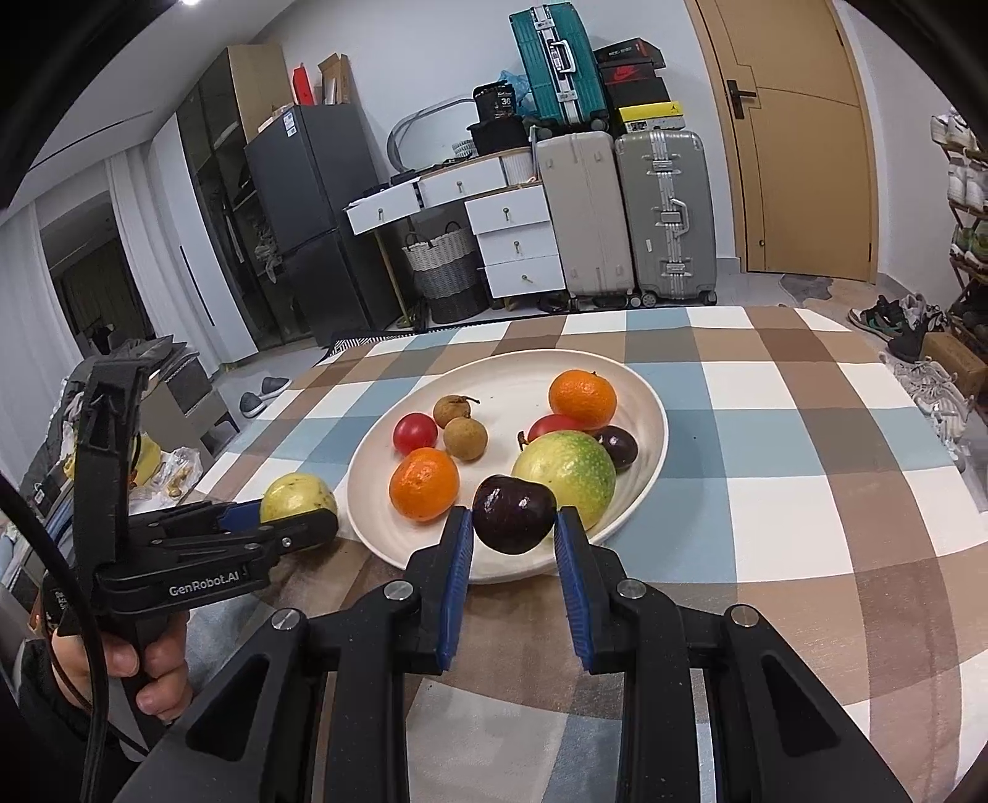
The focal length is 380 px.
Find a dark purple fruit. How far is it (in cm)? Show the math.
Pixel: (619, 441)
Endpoints: (607, 426), (631, 464)
Span in the image = √((631 - 607)² + (464 - 426)²) = 45 px
Real span ≈ 2.4 cm
Distance from the camera = focal length × real span / span in the image = 380 × 2.4 / 45 = 20.3 cm
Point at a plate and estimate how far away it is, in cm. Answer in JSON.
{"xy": [512, 383], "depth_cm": 30.0}
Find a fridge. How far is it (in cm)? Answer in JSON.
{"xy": [310, 160], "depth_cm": 135.2}
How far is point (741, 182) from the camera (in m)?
1.332
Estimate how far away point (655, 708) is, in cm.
4.5
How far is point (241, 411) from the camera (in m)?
1.672
